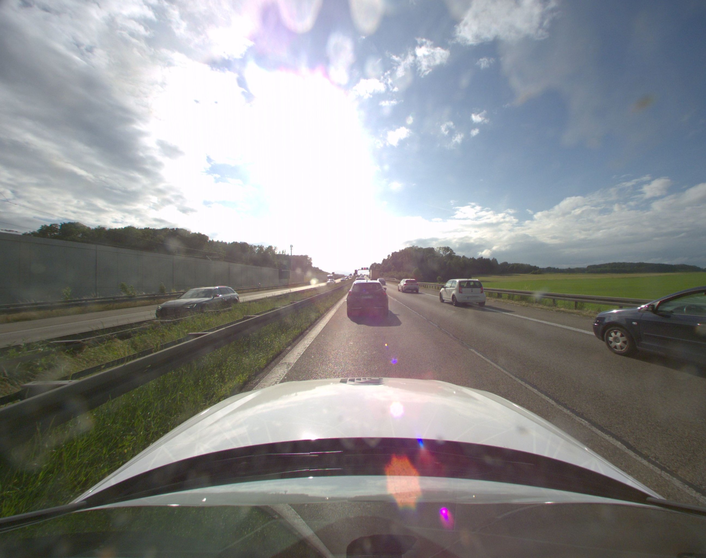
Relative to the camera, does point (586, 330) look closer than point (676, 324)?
No

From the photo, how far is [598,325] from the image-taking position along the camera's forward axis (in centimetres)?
560

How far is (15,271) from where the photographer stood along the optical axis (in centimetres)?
1915

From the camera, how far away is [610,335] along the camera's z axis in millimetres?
5346

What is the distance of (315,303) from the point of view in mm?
12173

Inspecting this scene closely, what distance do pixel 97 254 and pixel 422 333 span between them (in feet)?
105

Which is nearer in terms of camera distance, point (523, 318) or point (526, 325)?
point (526, 325)

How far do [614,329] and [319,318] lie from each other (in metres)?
8.40

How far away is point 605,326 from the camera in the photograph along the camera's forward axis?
5.48m

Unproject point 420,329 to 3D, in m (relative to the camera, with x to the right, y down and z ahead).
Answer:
(1.83, 1.50, 7.68)

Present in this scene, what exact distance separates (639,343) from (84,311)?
88.3 ft

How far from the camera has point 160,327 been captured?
18.8 ft

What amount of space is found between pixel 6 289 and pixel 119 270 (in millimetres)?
8930

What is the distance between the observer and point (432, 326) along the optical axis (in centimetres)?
812

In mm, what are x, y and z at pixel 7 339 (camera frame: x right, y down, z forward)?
(-11616, 2020, 8758)

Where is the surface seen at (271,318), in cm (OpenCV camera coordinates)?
(-220, 104, 669)

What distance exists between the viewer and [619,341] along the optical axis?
5.11 metres

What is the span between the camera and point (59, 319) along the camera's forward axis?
14.8 m

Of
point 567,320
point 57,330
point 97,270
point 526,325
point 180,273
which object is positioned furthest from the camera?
point 180,273

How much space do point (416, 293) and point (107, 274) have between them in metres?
30.4

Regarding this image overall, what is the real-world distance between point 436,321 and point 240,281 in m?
52.4

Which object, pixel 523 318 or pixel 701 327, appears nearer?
pixel 701 327

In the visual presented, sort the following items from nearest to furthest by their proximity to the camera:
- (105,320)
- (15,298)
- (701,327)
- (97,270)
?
(701,327)
(105,320)
(15,298)
(97,270)
